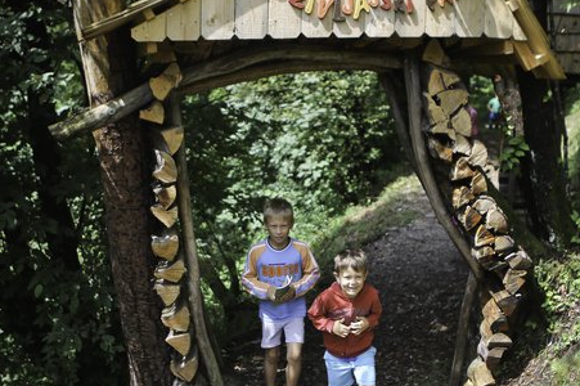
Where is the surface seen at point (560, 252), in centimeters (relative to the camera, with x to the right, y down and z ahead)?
(224, 50, 620)

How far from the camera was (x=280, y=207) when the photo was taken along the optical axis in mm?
5850

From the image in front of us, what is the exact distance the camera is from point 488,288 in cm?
593

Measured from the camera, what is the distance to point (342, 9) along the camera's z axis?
17.9 feet

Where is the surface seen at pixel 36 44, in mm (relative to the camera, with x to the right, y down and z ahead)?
(-2226, -1307, 6904)

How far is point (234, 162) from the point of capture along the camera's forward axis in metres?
12.2

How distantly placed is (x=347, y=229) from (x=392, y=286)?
3.21 metres

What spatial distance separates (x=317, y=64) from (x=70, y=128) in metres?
1.93

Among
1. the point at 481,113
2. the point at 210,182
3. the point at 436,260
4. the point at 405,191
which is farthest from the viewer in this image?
the point at 481,113

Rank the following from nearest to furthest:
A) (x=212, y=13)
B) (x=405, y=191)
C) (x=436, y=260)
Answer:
(x=212, y=13), (x=436, y=260), (x=405, y=191)

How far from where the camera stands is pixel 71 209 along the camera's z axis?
7.68 metres

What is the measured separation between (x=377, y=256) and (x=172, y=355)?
4626 mm

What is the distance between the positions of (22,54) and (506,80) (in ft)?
12.7

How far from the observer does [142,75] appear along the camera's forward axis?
5.82 metres

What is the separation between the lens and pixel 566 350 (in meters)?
5.52

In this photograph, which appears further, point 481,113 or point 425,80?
point 481,113

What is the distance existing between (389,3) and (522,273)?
7.38ft

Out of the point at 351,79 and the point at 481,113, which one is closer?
the point at 351,79

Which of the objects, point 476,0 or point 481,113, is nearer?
point 476,0

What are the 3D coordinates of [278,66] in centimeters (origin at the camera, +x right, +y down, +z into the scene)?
(-9, -98, 597)

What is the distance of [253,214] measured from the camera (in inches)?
325

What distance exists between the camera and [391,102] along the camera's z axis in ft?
20.5

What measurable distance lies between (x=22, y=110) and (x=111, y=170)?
1.71 m
